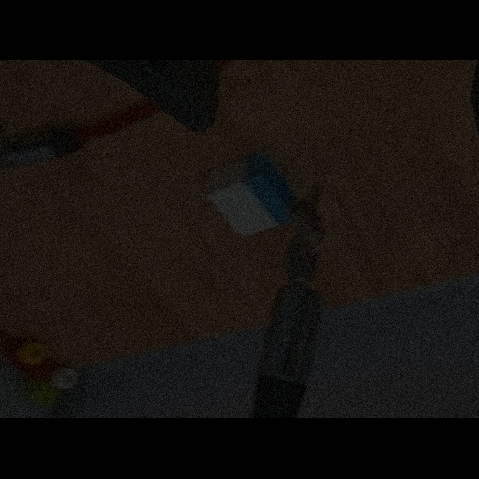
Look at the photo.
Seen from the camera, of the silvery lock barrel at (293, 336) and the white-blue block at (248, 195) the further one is the white-blue block.
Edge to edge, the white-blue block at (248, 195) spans 0.066 m.
